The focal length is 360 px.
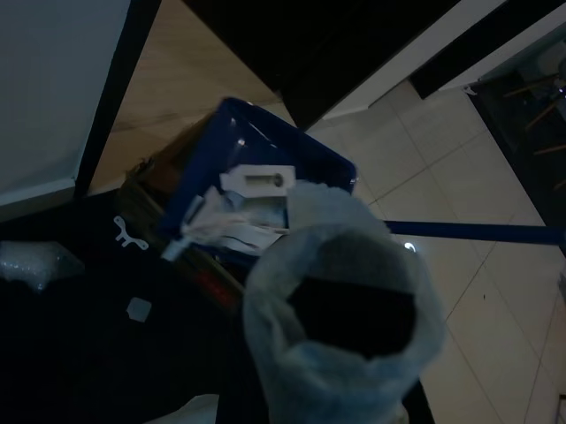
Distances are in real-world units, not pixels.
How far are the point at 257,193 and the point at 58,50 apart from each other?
252 millimetres

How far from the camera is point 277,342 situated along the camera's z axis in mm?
98

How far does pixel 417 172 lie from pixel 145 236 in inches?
44.42

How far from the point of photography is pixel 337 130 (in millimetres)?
1253

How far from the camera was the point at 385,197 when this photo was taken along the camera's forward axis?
4.135ft

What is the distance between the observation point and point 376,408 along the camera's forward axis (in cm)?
9.0

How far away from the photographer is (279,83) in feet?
3.670

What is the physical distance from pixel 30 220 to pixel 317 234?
2.178ft

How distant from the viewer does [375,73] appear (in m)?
0.981

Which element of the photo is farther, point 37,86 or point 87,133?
point 87,133

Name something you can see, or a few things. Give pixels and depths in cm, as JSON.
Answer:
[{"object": "pale wrapping", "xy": [340, 310], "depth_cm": 10.1}]

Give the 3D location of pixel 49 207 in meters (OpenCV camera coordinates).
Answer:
(-0.408, -0.003, 0.625)

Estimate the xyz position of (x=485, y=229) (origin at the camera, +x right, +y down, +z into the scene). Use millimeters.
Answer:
(212, 21, 378)

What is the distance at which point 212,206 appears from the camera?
46.1 cm

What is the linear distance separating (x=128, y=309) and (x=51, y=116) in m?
0.359

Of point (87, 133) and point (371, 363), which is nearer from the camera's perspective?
point (371, 363)

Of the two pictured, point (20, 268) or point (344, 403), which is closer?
point (344, 403)

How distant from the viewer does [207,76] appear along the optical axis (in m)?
1.014
